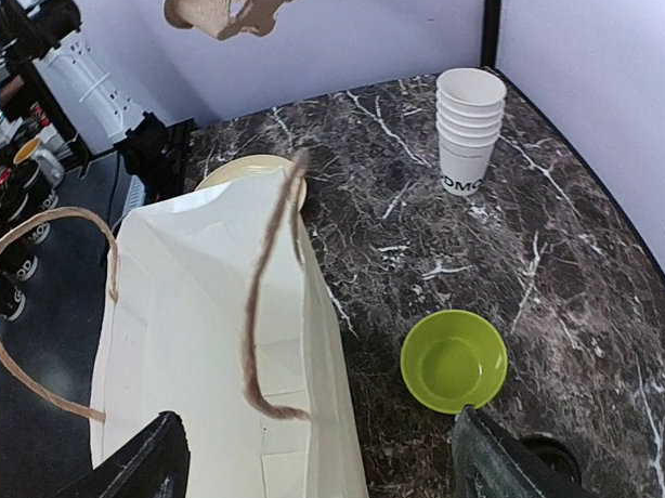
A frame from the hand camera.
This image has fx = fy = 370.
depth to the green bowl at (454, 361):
39.2 centimeters
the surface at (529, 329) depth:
40.8 centimeters
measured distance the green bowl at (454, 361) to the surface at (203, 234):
30.1 centimeters
